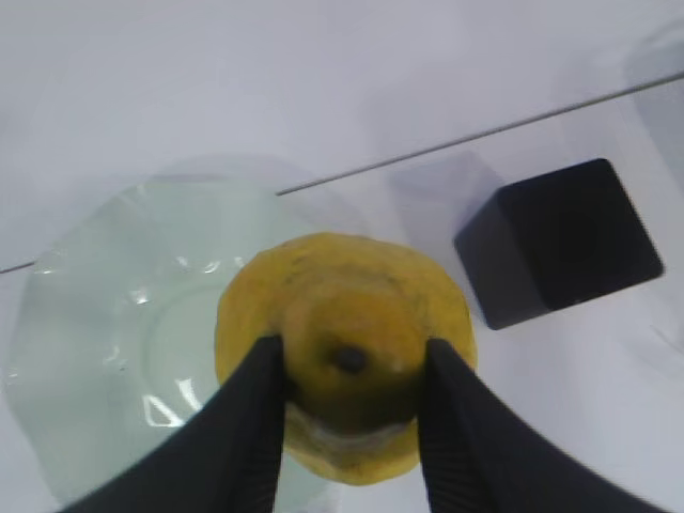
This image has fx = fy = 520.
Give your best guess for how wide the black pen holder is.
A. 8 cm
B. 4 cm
A.
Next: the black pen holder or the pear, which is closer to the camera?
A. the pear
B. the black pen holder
A.
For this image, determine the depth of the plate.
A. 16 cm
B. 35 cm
B.
